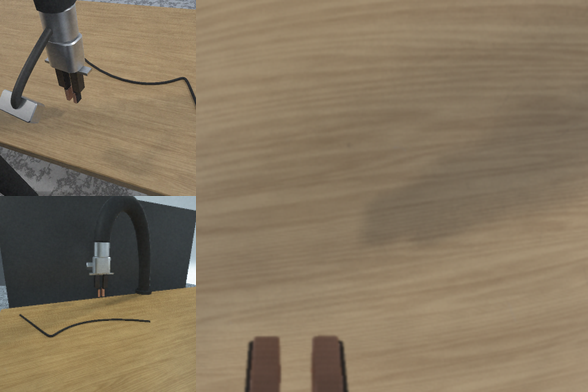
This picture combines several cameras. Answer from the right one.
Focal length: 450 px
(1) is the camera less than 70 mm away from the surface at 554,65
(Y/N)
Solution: N.
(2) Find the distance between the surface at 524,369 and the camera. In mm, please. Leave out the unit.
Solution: 239
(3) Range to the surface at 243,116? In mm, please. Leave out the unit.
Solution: 143
